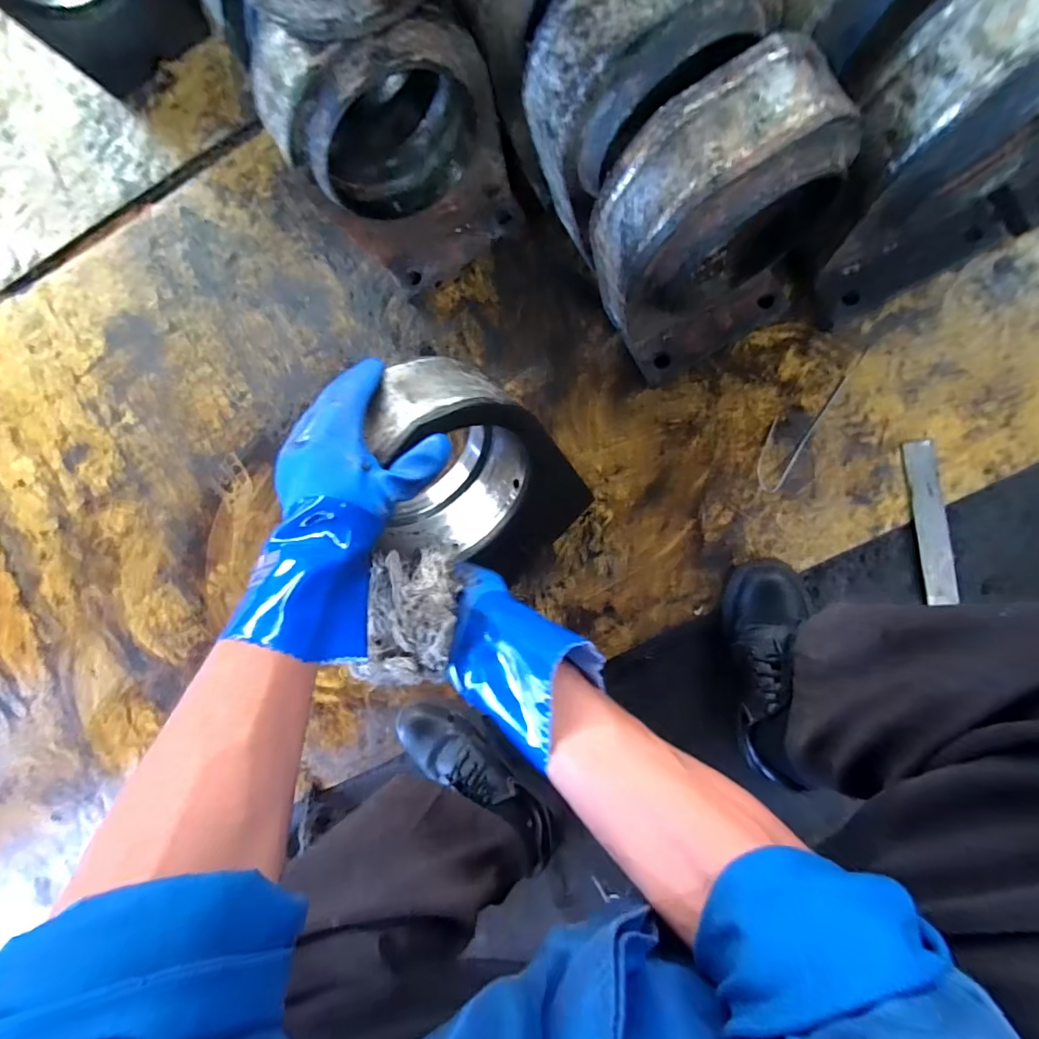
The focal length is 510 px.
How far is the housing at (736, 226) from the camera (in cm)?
53.5
